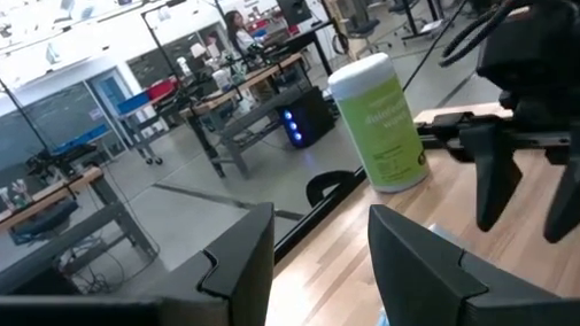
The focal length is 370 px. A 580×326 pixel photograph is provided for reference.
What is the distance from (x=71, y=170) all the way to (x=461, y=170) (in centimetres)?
371.7

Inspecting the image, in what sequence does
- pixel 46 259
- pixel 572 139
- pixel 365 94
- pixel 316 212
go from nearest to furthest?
pixel 572 139
pixel 365 94
pixel 316 212
pixel 46 259

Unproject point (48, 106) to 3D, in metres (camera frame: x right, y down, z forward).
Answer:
(-2.497, -0.590, 3.848)

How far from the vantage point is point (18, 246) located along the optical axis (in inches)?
123.18

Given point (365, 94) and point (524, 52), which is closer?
point (524, 52)

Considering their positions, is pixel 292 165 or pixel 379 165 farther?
pixel 292 165

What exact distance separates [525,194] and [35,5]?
4.54 meters

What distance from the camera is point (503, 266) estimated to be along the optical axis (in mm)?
397

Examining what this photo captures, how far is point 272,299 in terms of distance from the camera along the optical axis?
0.07 m

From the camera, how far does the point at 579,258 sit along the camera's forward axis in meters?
0.36

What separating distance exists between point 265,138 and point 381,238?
385.0 centimetres

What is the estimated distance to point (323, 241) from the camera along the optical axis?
0.59 metres

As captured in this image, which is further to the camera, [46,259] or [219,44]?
[219,44]

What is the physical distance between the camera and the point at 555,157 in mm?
269

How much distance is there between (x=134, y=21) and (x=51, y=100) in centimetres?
124.2

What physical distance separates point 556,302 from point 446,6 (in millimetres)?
5249

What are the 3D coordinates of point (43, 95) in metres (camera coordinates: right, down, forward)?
(-2.548, -0.694, 3.832)

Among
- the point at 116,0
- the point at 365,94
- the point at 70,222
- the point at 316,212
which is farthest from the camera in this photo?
the point at 116,0

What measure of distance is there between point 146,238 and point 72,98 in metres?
1.88

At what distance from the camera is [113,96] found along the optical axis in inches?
162.70

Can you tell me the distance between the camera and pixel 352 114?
22.75 inches

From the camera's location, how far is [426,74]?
3.57 meters

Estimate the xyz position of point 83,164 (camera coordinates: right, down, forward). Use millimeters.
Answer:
(-1996, 16, 3603)
